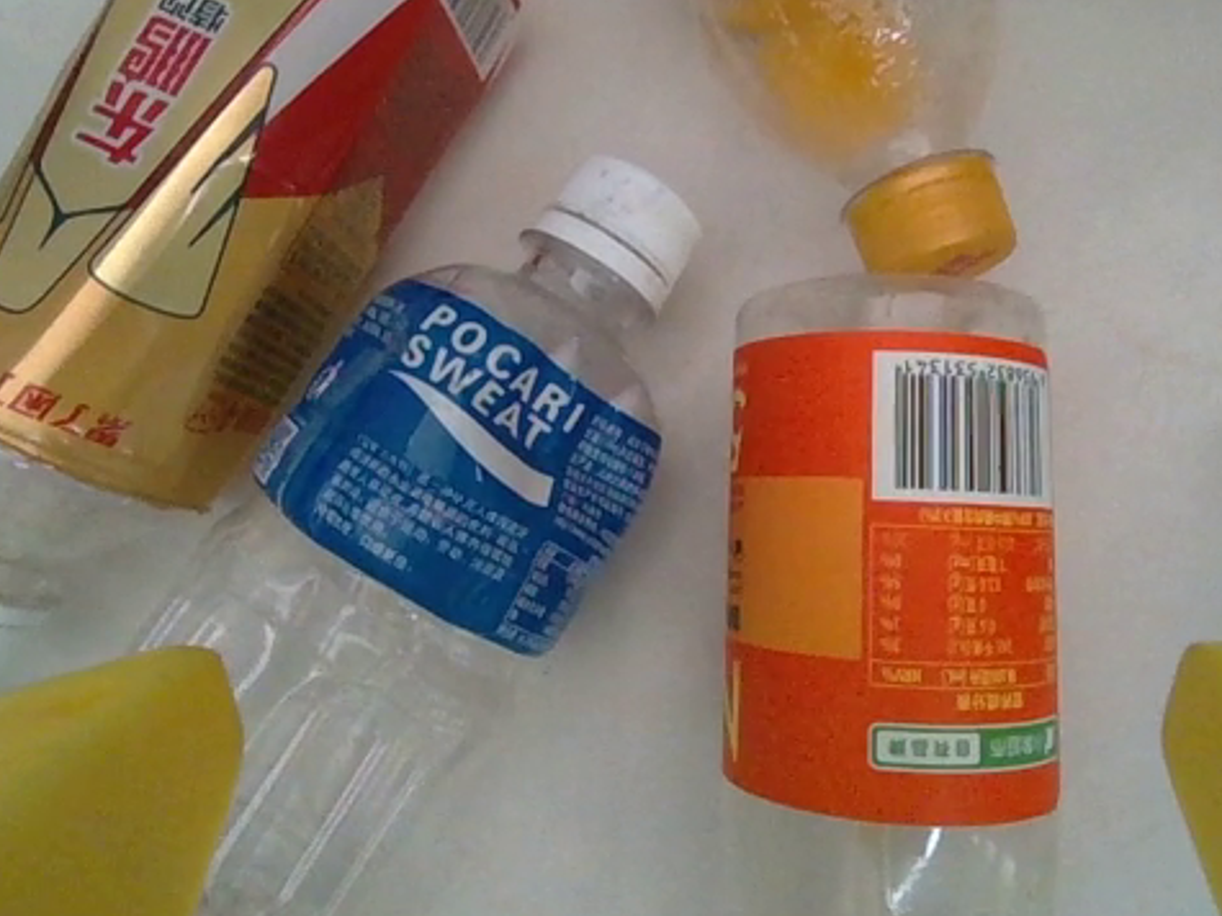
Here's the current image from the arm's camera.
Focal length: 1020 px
1. In a top-to-bottom list of what's in the photo, would the blue-labelled bottle at x=461, y=464 be placed after the yellow cap at x=935, y=217?
1. yes
2. no
1. yes
2. If the arms must not cross, with one working from the image's left and the other from its right, which object goes to the right arm, the yellow cap at x=935, y=217 or the blue-labelled bottle at x=461, y=464?
1. the yellow cap
2. the blue-labelled bottle
1. the yellow cap
3. An arrow drawn on the photo from the yellow cap at x=935, y=217 to the blue-labelled bottle at x=461, y=464 points which way horizontally, left or right?
1. right
2. left
2. left
